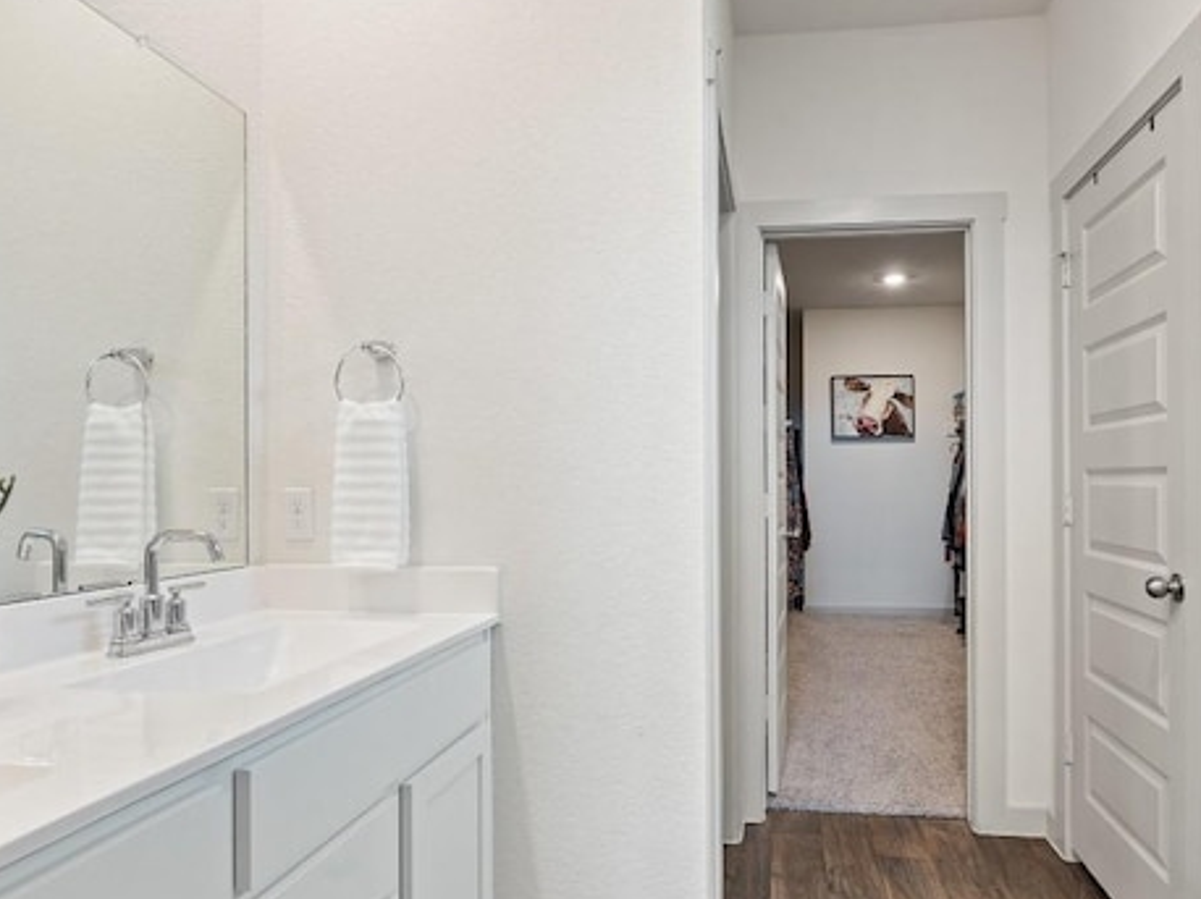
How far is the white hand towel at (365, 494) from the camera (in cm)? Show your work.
Edges: (371, 401), (370, 567)
Physical size ≈ 33.5 cm
Size in pixels = √((371 - 370)² + (567 - 401)²) = 166 px
Focal length ≈ 830 px
Distance from the camera = focal length · physical size / size in pixels = 830 · 33.5 / 166 = 167.5 cm
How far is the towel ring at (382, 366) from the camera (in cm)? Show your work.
Edges: (331, 377), (406, 377)
Physical size ≈ 15.6 cm
Size in pixels = 406 - 331 = 75 px
Distance from the camera = focal length · physical size / size in pixels = 830 · 15.6 / 75 = 172.6 cm
